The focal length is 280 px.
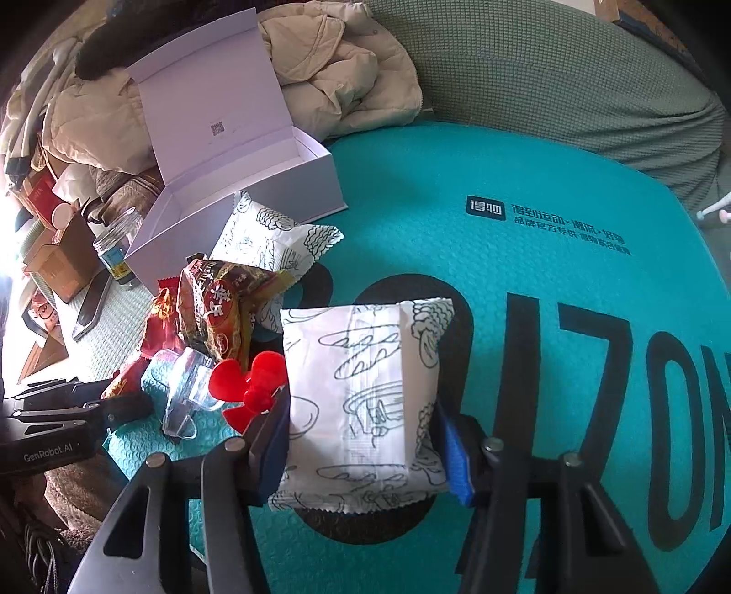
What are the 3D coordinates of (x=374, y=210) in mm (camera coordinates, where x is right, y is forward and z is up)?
(12, 257, 102)

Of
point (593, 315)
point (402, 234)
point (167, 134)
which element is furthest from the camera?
point (167, 134)

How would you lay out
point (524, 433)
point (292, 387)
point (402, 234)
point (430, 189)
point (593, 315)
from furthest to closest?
point (430, 189), point (402, 234), point (593, 315), point (524, 433), point (292, 387)

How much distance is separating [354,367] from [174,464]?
0.073m

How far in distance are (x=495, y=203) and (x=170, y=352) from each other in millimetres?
314

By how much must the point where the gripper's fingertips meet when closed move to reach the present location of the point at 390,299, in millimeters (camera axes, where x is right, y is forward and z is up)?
(18, 61, 48)

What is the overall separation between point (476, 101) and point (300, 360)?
21.95 inches

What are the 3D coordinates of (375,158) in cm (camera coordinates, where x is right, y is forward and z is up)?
(1.8, 33.8, 21.4)

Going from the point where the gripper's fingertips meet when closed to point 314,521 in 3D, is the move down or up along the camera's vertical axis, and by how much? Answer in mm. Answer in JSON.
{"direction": "down", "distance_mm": 65}

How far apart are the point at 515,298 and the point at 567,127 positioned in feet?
1.506

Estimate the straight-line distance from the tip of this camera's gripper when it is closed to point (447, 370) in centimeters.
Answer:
5.3

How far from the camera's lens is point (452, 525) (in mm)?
102

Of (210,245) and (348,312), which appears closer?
(348,312)

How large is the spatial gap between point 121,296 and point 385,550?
389mm

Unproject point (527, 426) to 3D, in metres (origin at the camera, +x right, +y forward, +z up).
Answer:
(0.089, 0.124, -0.060)

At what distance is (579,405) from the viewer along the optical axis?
123 mm

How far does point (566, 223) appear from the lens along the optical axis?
0.704 ft

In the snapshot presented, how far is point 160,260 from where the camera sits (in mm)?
213

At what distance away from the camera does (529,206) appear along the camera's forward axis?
23.5 cm

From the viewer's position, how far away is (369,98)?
384 millimetres

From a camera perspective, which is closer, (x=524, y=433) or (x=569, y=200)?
(x=524, y=433)

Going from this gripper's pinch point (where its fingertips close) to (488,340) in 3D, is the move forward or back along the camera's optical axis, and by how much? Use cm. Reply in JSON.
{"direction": "forward", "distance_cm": 3.0}

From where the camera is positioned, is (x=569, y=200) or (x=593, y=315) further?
(x=569, y=200)

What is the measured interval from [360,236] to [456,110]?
418 millimetres

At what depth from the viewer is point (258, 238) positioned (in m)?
0.178

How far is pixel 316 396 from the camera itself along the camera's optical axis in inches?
3.89

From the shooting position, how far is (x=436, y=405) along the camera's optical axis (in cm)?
10.2
